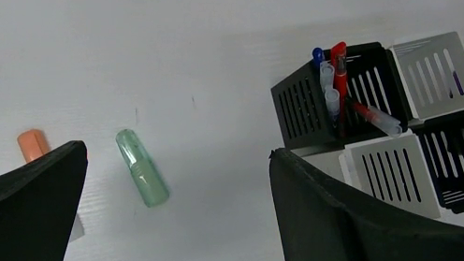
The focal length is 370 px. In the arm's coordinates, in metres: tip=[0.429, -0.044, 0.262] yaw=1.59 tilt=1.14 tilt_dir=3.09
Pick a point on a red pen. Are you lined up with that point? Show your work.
Red pen: pixel (339, 50)
Spot straight below the gripper: (150, 184)
Gap right in the picture ≈ 0.153 m
Gap up in the picture ≈ 0.110 m
Picture right, in the arm's axes = (cos(yaw), sin(yaw)) = (cos(1.59), sin(1.59)) = (-0.019, 1.000)
Picture up, in the arm's axes = (-sin(yaw), cos(yaw)) = (-1.000, -0.019)
Move = gap right × picture right + gap up × picture up = 0.153 × (-0.019, 1.000) + 0.110 × (-1.000, -0.019) = (-0.113, 0.151) m
Goal = tip + move = (0.429, -0.044) + (-0.113, 0.151) = (0.316, 0.107) m
Distance to move = √((-0.113)² + 0.151²) = 0.189 m
Lined up (within 0.02 m)? 0.189 ≥ 0.02, so no
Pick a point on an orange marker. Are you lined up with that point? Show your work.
Orange marker: pixel (34, 145)
Spot straight below the gripper: (150, 184)
Gap right in the picture ≈ -0.116 m
Gap up in the picture ≈ 0.035 m
Picture right, in the arm's axes = (cos(yaw), sin(yaw)) = (cos(1.59), sin(1.59)) = (-0.019, 1.000)
Picture up, in the arm's axes = (-sin(yaw), cos(yaw)) = (-1.000, -0.019)
Move = gap right × picture right + gap up × picture up = -0.116 × (-0.019, 1.000) + 0.035 × (-1.000, -0.019) = (-0.033, -0.117) m
Goal = tip + move = (0.429, -0.044) + (-0.033, -0.117) = (0.396, -0.161) m
Distance to move = √((-0.033)² + (-0.117)²) = 0.122 m
Lined up (within 0.02 m)? 0.122 ≥ 0.02, so no
